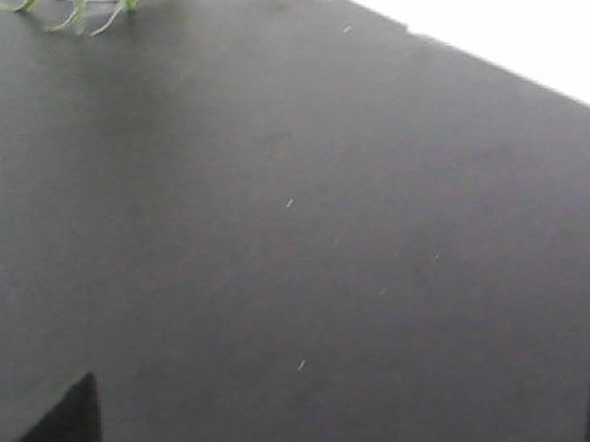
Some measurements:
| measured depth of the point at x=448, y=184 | 50.6 centimetres |
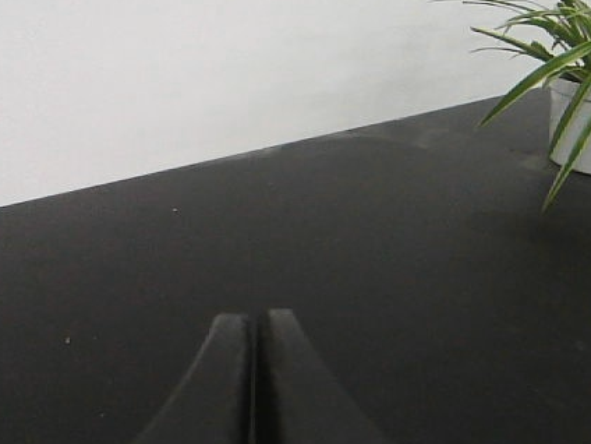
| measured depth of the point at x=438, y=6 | 124.3 centimetres |
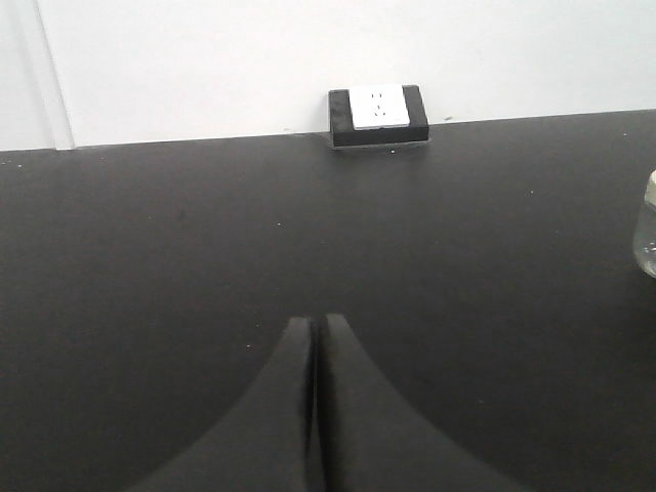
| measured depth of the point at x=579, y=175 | 63.4 centimetres |
